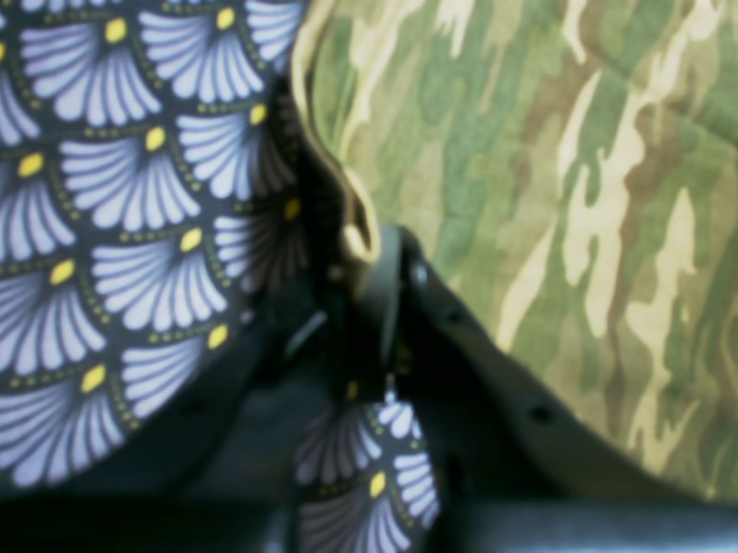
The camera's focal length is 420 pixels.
Of the point at (377, 289) and the point at (469, 406), the camera is farther from the point at (377, 289).
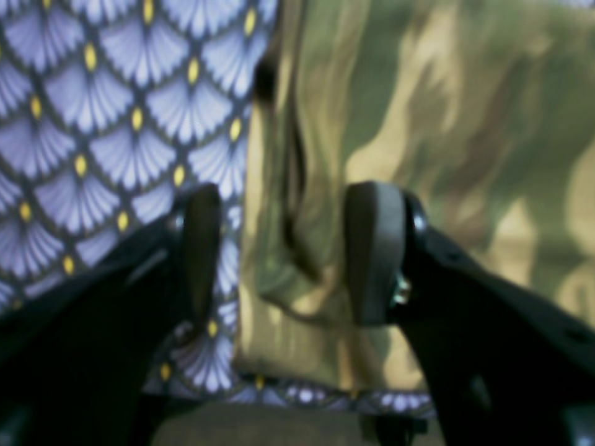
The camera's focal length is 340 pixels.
Of the point at (128, 272) and the point at (326, 295), the camera is farther from the point at (326, 295).
